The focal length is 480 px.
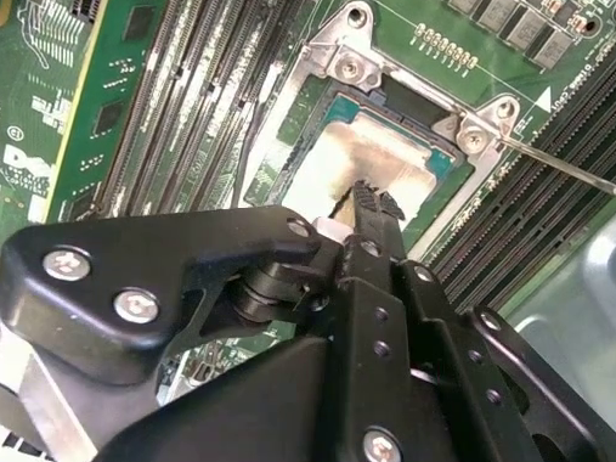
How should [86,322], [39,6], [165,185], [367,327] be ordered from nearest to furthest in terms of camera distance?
[86,322]
[367,327]
[39,6]
[165,185]

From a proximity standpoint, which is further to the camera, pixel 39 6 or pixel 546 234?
pixel 546 234

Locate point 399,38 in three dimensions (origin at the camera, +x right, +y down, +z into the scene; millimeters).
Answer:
(27, -57, 143)

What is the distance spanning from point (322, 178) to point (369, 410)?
10.5cm

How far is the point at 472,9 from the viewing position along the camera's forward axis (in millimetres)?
136

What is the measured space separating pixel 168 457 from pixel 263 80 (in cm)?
12.1

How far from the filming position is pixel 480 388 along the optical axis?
0.271 feet

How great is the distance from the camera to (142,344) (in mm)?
66

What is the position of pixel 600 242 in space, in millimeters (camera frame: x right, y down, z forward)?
(111, 4, 176)

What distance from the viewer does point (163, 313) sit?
0.235 feet

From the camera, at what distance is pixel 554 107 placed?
0.499 ft

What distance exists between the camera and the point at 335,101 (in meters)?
0.150

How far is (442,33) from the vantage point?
0.142 m

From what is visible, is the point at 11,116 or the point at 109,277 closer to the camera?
the point at 109,277

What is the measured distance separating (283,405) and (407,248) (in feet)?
0.402

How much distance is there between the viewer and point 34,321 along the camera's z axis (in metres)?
0.066

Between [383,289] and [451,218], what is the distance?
7.9 cm

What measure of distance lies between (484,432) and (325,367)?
0.088 ft

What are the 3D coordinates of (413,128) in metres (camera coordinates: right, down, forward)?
(0.034, -0.033, 0.154)

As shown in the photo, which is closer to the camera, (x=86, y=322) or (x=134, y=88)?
(x=86, y=322)

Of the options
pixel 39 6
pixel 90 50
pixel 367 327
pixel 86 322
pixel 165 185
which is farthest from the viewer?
pixel 165 185

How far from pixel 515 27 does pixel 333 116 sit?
59 mm

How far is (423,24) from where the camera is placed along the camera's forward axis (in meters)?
0.141
